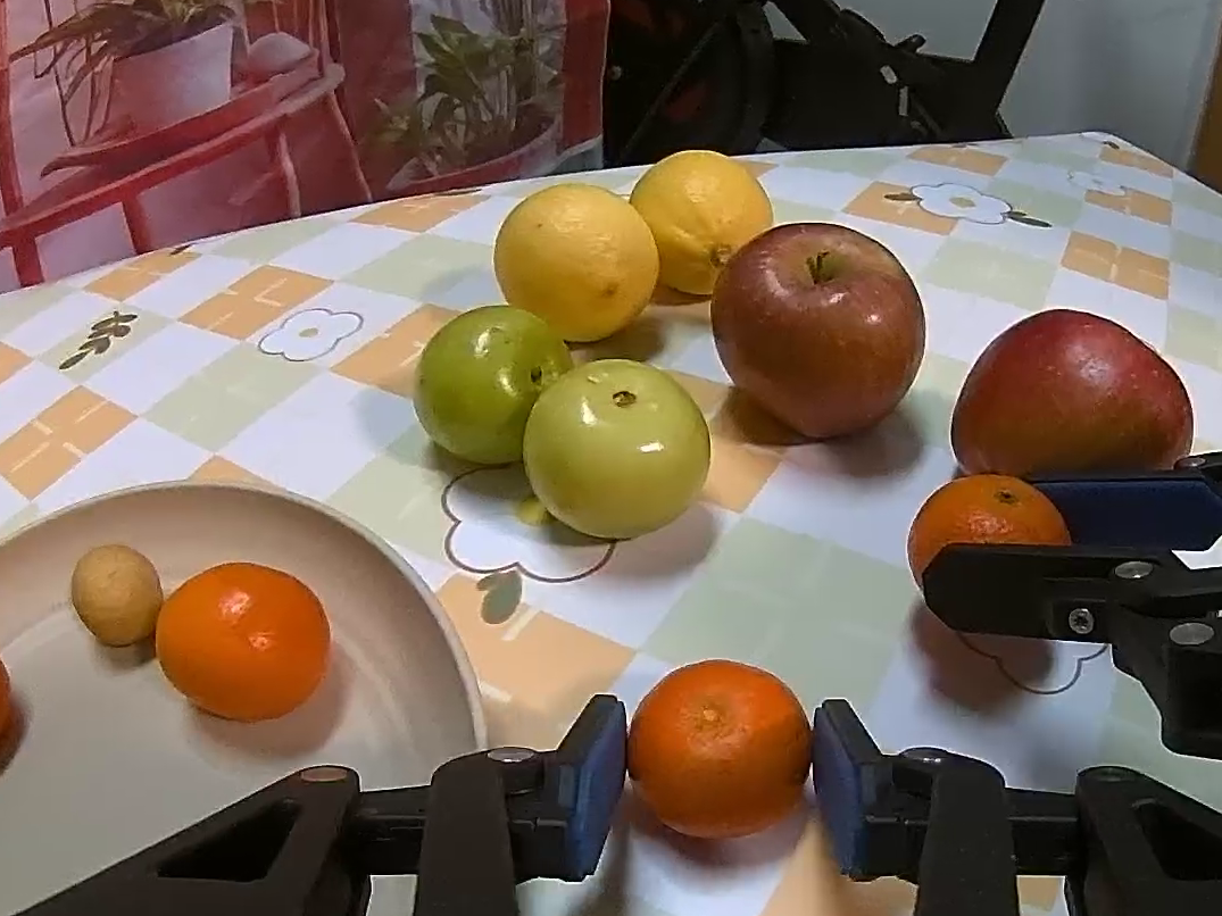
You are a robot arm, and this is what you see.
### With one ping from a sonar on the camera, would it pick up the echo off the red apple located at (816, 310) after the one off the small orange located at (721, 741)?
yes

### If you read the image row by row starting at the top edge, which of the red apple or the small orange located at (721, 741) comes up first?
the red apple

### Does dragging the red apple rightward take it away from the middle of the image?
yes

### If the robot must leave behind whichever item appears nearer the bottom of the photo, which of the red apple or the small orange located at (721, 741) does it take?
the red apple

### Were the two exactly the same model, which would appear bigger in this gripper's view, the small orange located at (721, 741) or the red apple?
the small orange

